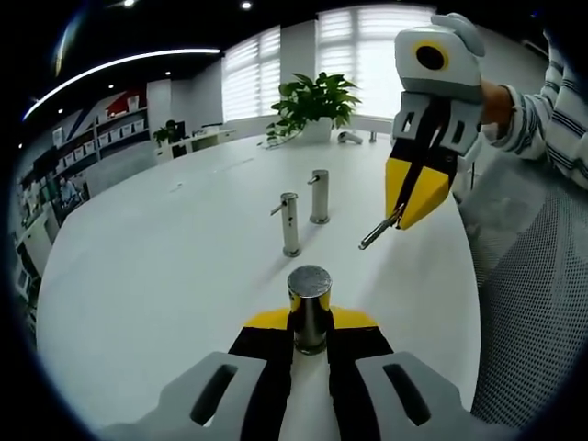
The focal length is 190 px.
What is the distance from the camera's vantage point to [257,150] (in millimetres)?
725

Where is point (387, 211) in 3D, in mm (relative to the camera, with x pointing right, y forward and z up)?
(56, 126, 9)

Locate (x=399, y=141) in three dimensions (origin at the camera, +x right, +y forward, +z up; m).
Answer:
(0.074, 0.133, 0.066)

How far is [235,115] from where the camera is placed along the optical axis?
3288 mm

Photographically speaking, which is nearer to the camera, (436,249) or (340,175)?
(436,249)

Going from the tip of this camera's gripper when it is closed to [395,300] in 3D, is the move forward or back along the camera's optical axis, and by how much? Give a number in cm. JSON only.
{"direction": "forward", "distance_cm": 2.5}

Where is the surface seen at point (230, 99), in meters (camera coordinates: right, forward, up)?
(-1.578, 3.194, 2.580)

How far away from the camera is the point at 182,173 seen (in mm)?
512

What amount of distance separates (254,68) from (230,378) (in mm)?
3928

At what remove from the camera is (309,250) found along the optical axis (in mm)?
201

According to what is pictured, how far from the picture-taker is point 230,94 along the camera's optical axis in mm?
3130

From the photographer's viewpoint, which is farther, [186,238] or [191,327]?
[186,238]

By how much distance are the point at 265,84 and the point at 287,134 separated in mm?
2818

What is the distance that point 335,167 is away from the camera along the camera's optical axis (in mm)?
475

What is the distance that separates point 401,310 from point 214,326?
0.146 metres

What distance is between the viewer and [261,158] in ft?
1.916

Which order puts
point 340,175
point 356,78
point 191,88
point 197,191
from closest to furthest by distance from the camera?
point 197,191
point 340,175
point 356,78
point 191,88

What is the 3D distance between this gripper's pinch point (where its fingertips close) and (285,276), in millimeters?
60

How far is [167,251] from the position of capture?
19.4 centimetres

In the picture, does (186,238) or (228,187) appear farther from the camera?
(228,187)

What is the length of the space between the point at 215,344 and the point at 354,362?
0.339ft

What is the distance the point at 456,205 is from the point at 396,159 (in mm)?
283

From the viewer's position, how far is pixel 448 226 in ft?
0.769

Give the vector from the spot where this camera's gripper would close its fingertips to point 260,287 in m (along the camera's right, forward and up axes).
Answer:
(-0.043, 0.043, 0.005)

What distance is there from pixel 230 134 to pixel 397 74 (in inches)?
106.25

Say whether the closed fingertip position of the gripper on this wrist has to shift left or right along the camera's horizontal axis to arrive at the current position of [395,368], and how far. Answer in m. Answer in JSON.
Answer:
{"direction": "right", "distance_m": 0.028}

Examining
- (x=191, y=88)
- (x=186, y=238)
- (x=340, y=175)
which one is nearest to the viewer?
(x=186, y=238)
